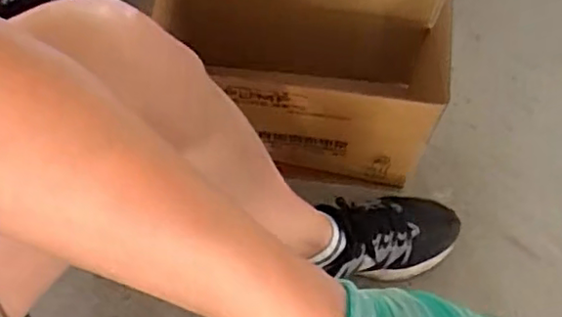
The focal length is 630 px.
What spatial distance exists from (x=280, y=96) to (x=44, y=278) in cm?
36.8

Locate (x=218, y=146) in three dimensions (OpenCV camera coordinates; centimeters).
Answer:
(-4.7, -0.8, 47.5)

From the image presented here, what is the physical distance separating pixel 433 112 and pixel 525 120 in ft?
1.049

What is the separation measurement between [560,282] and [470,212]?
15.0 centimetres

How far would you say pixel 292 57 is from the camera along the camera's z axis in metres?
0.937

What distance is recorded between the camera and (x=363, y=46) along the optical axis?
0.898m

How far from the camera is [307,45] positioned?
0.916 m

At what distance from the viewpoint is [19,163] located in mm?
287

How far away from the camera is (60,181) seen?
29.1cm

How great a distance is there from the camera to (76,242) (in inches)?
12.06

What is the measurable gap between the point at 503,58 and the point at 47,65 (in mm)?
852

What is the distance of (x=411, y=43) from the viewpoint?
87.8 cm

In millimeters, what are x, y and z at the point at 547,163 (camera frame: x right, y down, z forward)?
(389, 10, 920)

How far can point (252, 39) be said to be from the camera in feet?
3.011

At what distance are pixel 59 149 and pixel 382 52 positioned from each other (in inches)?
26.55

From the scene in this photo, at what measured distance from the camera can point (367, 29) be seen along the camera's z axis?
2.850 feet

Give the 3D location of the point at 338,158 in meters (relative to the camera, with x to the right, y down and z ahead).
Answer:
(0.074, 0.001, 0.814)
